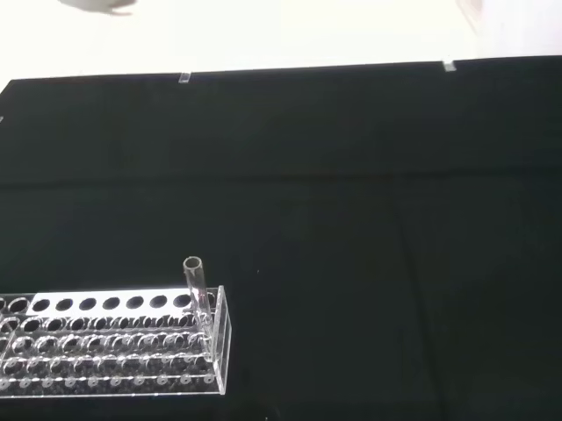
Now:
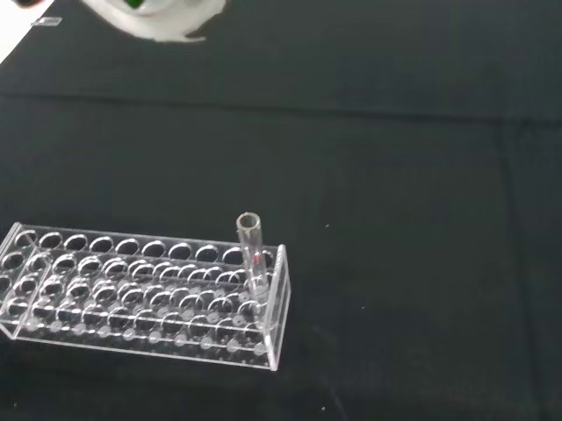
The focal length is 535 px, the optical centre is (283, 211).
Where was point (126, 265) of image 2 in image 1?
[87, 318]
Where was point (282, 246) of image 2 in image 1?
[221, 287]
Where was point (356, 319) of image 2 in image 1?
[287, 344]
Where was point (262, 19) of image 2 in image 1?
[187, 106]
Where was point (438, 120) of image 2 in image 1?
[341, 179]
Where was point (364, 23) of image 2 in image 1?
[275, 105]
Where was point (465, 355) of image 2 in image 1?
[376, 361]
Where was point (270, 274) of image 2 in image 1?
[213, 313]
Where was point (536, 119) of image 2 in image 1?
[417, 173]
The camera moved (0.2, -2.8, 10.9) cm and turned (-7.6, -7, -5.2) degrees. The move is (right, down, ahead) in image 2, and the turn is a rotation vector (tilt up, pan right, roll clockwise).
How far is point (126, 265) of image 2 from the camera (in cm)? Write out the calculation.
Match in image 1: (87, 318)
Lens distortion: small
Without the rotation = (87, 318) rotated by (7.6, 7, 5.2) degrees = (155, 229)
Disparity in y = 229 - 265 = -36 px
Pixels from centre = 229 - 211 = 18 px
Depth = (focal length * move down - pixels from centre * move ahead) / disparity = (535 * (-2.8) - 18 * 10.9) / (-36) = (-1498 - 196.2) / (-36) = -1694.2 / (-36) = 47.1 cm
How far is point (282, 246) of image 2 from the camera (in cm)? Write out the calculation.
Match in image 1: (221, 287)
Lens distortion: small
Without the rotation = (221, 287) rotated by (7.6, 7, 5.2) degrees = (284, 212)
Disparity in y = 212 - 246 = -34 px
Pixels from centre = 212 - 211 = 1 px
Depth = (focal length * move down - pixels from centre * move ahead) / disparity = (535 * (-2.8) - 1 * 10.9) / (-34) = (-1498 - 10.9) / (-34) = -1508.9 / (-34) = 44.4 cm
